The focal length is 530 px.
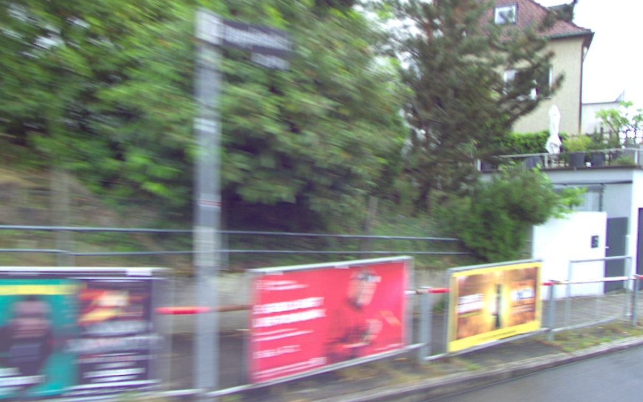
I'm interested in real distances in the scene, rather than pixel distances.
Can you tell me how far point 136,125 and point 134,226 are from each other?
1233 millimetres

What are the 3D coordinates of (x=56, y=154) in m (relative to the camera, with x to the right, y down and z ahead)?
(-3.10, -0.53, 5.94)

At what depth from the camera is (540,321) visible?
8473 millimetres

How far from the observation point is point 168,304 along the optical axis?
223 inches

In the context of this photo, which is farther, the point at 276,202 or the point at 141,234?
the point at 276,202

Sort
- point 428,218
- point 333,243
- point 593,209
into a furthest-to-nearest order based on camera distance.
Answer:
point 593,209, point 428,218, point 333,243

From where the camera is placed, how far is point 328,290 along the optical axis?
4623 mm

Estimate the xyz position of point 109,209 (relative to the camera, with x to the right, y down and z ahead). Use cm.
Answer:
(-231, 8, 555)

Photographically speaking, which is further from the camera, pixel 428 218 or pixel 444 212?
pixel 428 218

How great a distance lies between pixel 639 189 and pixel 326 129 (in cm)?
1078

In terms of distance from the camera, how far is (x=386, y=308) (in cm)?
805

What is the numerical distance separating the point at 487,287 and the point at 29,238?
16.5 feet

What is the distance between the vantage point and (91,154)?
23.0 ft

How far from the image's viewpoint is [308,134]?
5471mm

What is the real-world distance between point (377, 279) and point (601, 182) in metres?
9.20

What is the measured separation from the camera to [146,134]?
18.2 ft

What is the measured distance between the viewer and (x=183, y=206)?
240 inches

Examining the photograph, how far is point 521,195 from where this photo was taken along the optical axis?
910 centimetres

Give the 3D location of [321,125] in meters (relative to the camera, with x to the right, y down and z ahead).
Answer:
(-0.01, -0.81, 6.01)

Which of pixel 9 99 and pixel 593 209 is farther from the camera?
pixel 593 209

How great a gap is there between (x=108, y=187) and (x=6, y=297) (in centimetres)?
403

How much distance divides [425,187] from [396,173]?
0.86 metres

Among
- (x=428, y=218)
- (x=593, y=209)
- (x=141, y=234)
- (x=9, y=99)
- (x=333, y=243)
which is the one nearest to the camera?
(x=141, y=234)
